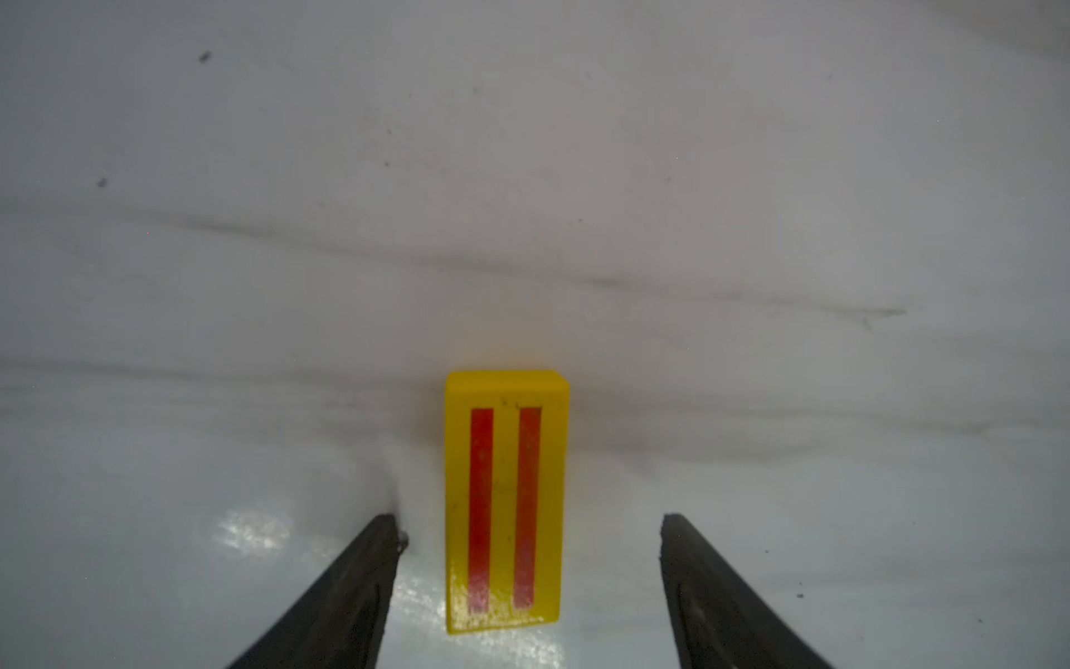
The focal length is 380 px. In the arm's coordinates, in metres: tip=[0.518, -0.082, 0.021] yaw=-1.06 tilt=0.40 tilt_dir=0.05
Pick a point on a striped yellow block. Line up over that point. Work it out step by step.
Striped yellow block: pixel (507, 410)
Where the gripper would land: (530, 538)
Error right in the image ≈ -0.006 m
Error up in the image ≈ 0.033 m
Image right, in the arm's axes = (cos(yaw), sin(yaw)) = (cos(-1.06), sin(-1.06)) = (0.489, -0.872)
Image up, in the arm's axes = (-sin(yaw), cos(yaw)) = (0.872, 0.489)
Move = error right · image right + error up · image up = -0.006 · (0.489, -0.872) + 0.033 · (0.872, 0.489) = (0.026, 0.021) m
Goal = tip + move = (0.518, -0.082) + (0.026, 0.021) = (0.544, -0.061) m
Distance to move = √(0.026² + 0.021²) = 0.033 m
Lined up to begin with (within 0.02 m)? 0.033 ≥ 0.02, so no
